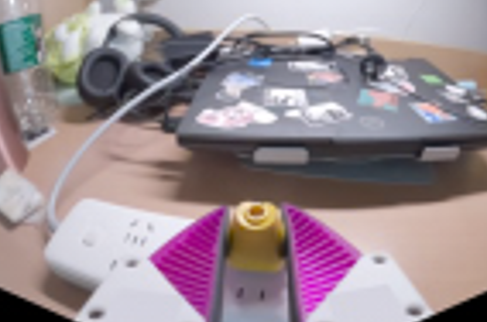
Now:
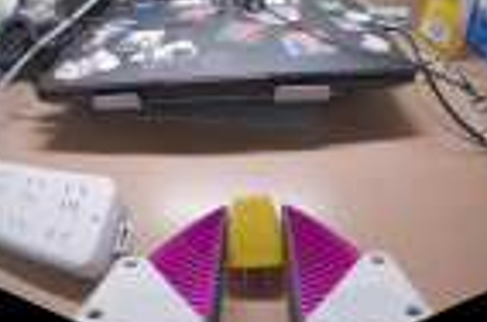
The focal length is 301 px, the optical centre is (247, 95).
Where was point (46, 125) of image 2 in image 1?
[166, 172]
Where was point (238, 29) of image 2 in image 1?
[372, 96]
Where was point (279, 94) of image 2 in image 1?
[425, 154]
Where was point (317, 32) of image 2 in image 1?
[434, 102]
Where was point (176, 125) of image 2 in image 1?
[320, 181]
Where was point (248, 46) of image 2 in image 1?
[389, 111]
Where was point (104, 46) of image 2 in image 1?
[244, 98]
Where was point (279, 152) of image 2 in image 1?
[417, 204]
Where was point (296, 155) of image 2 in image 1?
[430, 206]
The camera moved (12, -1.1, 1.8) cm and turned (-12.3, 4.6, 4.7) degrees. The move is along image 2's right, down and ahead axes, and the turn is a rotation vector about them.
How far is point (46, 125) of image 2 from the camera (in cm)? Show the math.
Same point in image 1: (166, 172)
Lens distortion: too large to triangulate
Estimated depth ≈ 27.9 cm
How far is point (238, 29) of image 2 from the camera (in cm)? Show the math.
Same point in image 1: (372, 96)
Lens distortion: too large to triangulate
Estimated depth ≈ 29.9 cm
